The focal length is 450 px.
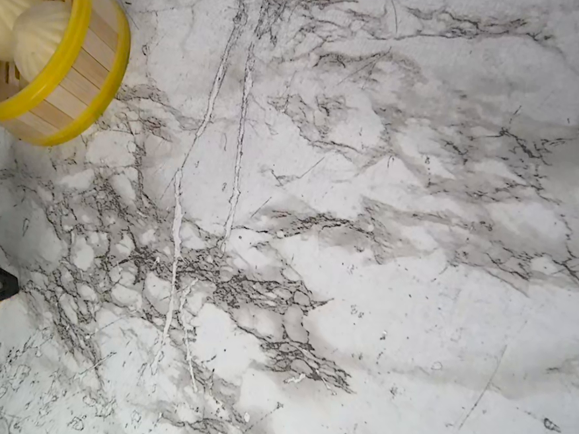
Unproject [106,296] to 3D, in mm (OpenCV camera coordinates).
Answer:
(-156, 64, 368)

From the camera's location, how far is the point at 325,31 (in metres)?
0.37

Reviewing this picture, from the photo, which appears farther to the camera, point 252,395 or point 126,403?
point 126,403

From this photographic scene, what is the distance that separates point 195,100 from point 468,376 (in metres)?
0.29

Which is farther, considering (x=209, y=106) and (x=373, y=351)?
(x=209, y=106)

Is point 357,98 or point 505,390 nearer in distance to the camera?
point 505,390

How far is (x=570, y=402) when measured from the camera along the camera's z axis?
24.7cm

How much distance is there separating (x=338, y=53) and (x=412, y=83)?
0.06 meters

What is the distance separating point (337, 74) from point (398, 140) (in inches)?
2.87

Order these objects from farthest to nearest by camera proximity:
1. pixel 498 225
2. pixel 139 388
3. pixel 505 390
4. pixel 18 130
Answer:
pixel 18 130
pixel 139 388
pixel 498 225
pixel 505 390

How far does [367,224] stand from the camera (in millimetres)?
312

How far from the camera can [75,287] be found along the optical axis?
1.248ft

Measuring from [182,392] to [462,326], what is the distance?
201 millimetres

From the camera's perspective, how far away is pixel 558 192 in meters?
0.28

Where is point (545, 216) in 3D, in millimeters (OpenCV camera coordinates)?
(155, 0, 277)

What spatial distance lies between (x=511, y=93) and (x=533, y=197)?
2.71 inches

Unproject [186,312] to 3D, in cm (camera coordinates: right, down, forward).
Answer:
(-8.1, 7.0, 33.9)

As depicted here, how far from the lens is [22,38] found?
0.37 metres

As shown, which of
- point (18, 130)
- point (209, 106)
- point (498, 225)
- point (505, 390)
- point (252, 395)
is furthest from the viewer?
point (18, 130)

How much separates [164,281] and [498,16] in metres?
0.30

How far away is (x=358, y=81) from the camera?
0.34 meters

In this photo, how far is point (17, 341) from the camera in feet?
1.27

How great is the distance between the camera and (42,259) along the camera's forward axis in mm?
402
